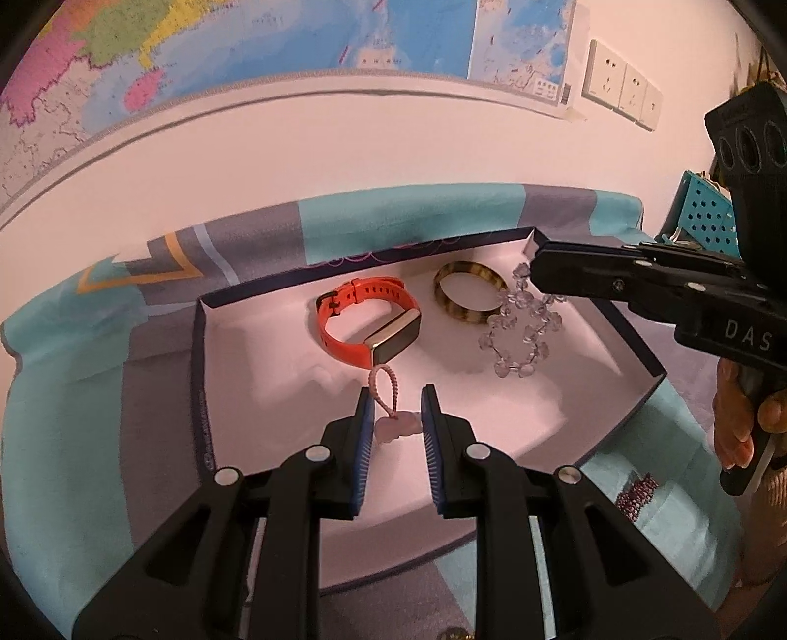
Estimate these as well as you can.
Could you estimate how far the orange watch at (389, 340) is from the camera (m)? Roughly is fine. 0.17m
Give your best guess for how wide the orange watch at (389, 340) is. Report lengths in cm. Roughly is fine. 7cm
